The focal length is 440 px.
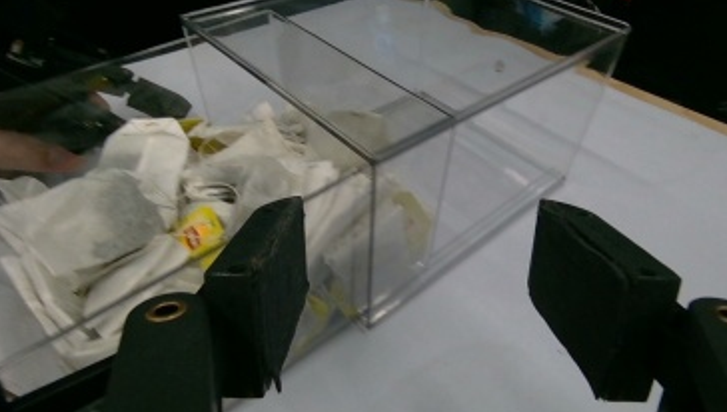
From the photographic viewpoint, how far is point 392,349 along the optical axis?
21.4 centimetres

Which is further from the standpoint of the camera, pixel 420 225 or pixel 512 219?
pixel 512 219

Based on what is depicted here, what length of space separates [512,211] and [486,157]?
3.35 inches

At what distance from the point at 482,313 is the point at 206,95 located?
0.197 m

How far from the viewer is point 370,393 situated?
0.199 metres

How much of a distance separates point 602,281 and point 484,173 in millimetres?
147

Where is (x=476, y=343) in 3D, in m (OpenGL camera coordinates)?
(0.058, -0.070, -0.217)

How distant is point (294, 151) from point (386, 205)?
7.4 centimetres

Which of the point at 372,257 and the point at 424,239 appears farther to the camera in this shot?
the point at 424,239

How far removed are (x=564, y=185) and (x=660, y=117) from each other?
0.150 metres

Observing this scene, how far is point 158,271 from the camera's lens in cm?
16.7

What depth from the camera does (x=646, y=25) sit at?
1.595 m

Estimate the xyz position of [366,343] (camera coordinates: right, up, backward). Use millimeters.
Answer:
(2, -69, -217)

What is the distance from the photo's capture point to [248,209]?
18.3cm

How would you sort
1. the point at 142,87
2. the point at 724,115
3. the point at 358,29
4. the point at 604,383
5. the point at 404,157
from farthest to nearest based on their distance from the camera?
the point at 724,115
the point at 358,29
the point at 142,87
the point at 404,157
the point at 604,383

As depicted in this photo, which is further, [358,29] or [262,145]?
[358,29]

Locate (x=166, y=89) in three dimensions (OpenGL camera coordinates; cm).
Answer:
(-10.8, 6.4, -24.5)

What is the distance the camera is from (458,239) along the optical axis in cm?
24.8

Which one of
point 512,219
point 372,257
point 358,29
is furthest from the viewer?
point 358,29

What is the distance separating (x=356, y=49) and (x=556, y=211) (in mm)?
254

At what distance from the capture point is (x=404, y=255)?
20.6 centimetres

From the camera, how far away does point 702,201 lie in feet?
0.966

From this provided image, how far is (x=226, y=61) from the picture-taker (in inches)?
9.25
